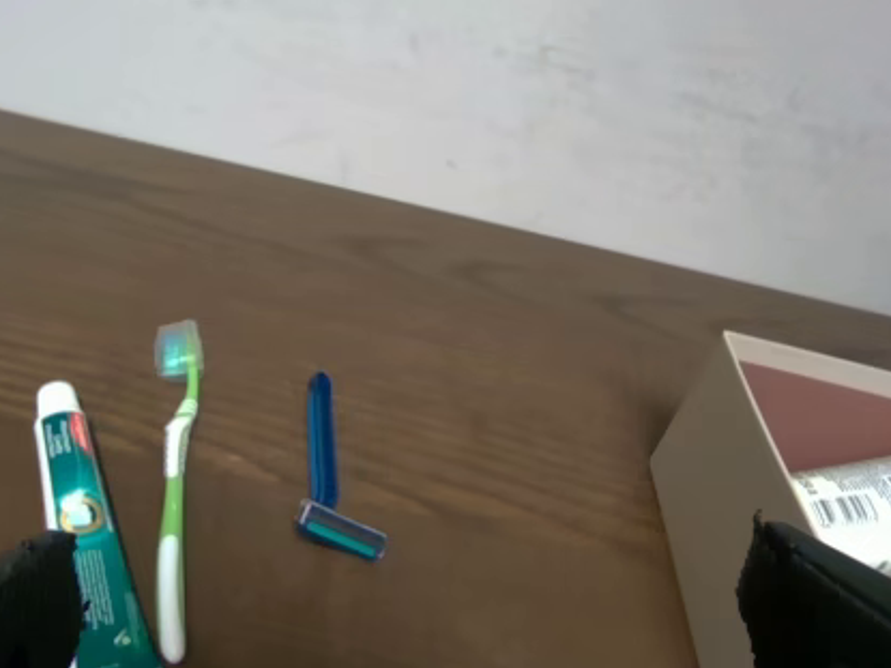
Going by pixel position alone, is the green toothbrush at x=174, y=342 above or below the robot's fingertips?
In the picture, the green toothbrush at x=174, y=342 is above the robot's fingertips.
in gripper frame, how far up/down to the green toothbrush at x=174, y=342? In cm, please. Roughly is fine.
Go 10 cm down.
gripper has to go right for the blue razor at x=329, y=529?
no
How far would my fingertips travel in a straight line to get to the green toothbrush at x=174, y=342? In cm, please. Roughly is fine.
30 cm from the fingertips.
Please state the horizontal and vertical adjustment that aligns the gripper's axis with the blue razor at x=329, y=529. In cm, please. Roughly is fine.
The gripper should go 3 cm left and 14 cm down.
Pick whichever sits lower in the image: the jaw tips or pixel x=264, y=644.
In the image, pixel x=264, y=644 appears lower than the jaw tips.
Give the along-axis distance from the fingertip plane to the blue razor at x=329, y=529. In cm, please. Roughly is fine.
16 cm or so.
